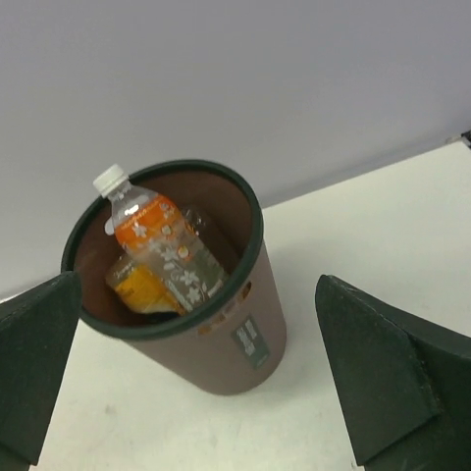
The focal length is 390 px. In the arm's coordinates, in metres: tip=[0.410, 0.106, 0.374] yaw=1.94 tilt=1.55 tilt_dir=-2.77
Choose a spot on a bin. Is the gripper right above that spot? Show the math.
Bin: pixel (218, 343)
Going straight down, the gripper lands at: (319, 451)
Gap right in the picture ≈ -0.056 m
Gap up in the picture ≈ 0.061 m
Picture right, in the arm's axes = (cos(yaw), sin(yaw)) = (cos(1.94), sin(1.94)) = (-0.361, 0.933)
Picture up, in the arm's axes = (-sin(yaw), cos(yaw)) = (-0.933, -0.361)
Move = gap right × picture right + gap up × picture up = -0.056 × (-0.361, 0.933) + 0.061 × (-0.933, -0.361) = (-0.037, -0.074) m
Target = tip + move = (0.410, 0.106) + (-0.037, -0.074) = (0.373, 0.032) m
Distance to move = √((-0.037)² + (-0.074)²) = 0.083 m
Lined up (within 0.02 m)? 0.083 ≥ 0.02, so no
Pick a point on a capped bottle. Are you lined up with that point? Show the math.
Capped bottle: pixel (164, 250)
Going straight down, the gripper lands at: (319, 451)
Gap right in the picture ≈ -0.085 m
Gap up in the picture ≈ 0.129 m
Picture right, in the arm's axes = (cos(yaw), sin(yaw)) = (cos(1.94), sin(1.94)) = (-0.361, 0.933)
Picture up, in the arm's axes = (-sin(yaw), cos(yaw)) = (-0.933, -0.361)
Move = gap right × picture right + gap up × picture up = -0.085 × (-0.361, 0.933) + 0.129 × (-0.933, -0.361) = (-0.090, -0.126) m
Target = tip + move = (0.410, 0.106) + (-0.090, -0.126) = (0.320, -0.020) m
Distance to move = √((-0.090)² + (-0.126)²) = 0.155 m
Lined up (within 0.02 m)? 0.155 ≥ 0.02, so no
